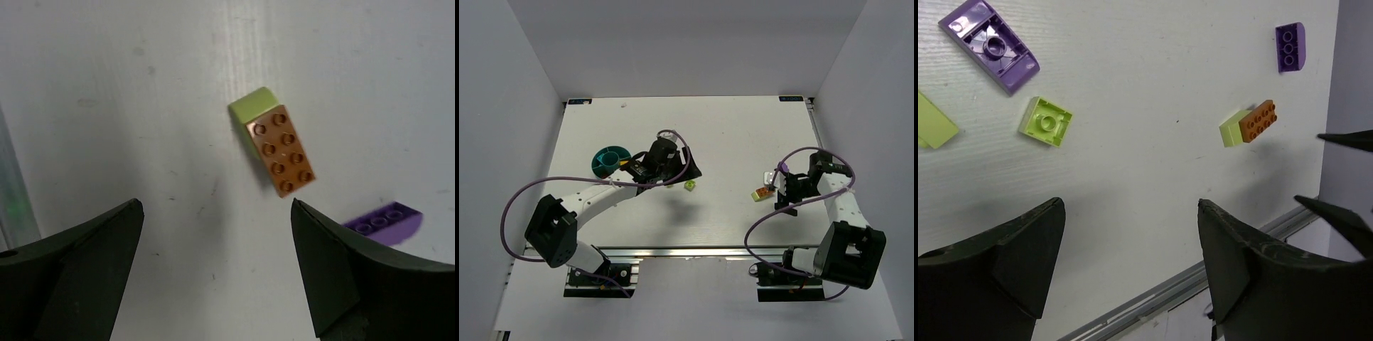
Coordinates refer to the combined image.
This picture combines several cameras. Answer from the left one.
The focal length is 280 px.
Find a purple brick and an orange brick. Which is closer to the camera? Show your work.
Purple brick: pixel (384, 222), depth ≈ 25.3 cm
Orange brick: pixel (284, 149), depth ≈ 20.6 cm
Compare the depths: 20.6 < 25.3
Closer to the camera: orange brick
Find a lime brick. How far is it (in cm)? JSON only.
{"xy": [249, 107], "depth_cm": 21.0}
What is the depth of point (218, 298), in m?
0.259
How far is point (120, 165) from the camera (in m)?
0.216
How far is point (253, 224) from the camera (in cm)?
24.8
